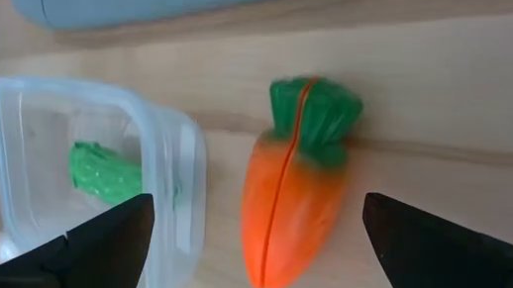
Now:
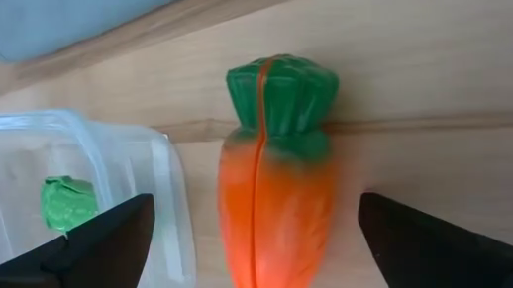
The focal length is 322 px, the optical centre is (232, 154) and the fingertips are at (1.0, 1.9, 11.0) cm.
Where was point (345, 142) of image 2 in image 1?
[359, 155]
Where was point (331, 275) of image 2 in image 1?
[327, 263]
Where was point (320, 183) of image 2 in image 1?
[333, 187]
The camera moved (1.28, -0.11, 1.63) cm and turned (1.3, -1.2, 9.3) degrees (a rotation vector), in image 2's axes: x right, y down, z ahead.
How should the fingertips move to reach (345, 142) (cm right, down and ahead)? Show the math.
In image 1: (359, 155)
Lens distortion: small
Corrected for the turn = (359, 155) rotated by (-1.3, 1.2, -9.3) degrees = (366, 141)
Disparity in x = 366 - 345 = 21 px
Pixels from centre = 366 - 232 = 134 px
Depth = (focal length · move right - pixels from centre · move ahead) / disparity = (322 · 1.28 - 134 · 1.63) / 21 = (412.16 - 218.42) / 21 = 193.74 / 21 = 9.2 cm
Right of the camera = (x - centre x) · depth / focal length = (345 - 232) · 9.2 / 322 = 3.2 cm
Down from the camera = (y - centre y) · depth / focal length = (142 - 154) · 9.2 / 322 = -0.3 cm
Offset = (right, down, depth) - fingertips = (3.2, -0.3, 9.2) - (1.0, 1.9, 11.0) = (2.2, -2.2, -1.8) cm
Would the fingertips close on that exact spot? no
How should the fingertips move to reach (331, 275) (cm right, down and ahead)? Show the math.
In image 1: (327, 263)
Lens distortion: small
Corrected for the turn = (327, 263) rotated by (-1.3, 1.2, -9.3) degrees = (352, 254)
Disparity in x = 352 - 331 = 21 px
Pixels from centre = 352 - 232 = 120 px
Depth = (focal length · move right - pixels from centre · move ahead) / disparity = (322 · 1.28 - 120 · 1.63) / 21 = (412.16 - 195.6) / 21 = 216.56 / 21 = 10.3 cm
Right of the camera = (x - centre x) · depth / focal length = (331 - 232) · 10.3 / 322 = 3.2 cm
Down from the camera = (y - centre y) · depth / focal length = (275 - 154) · 10.3 / 322 = 3.9 cm
Offset = (right, down, depth) - fingertips = (3.2, 3.9, 10.3) - (1.0, 1.9, 11.0) = (2.2, 2.0, -0.7) cm
Would the fingertips close on that exact spot? maybe
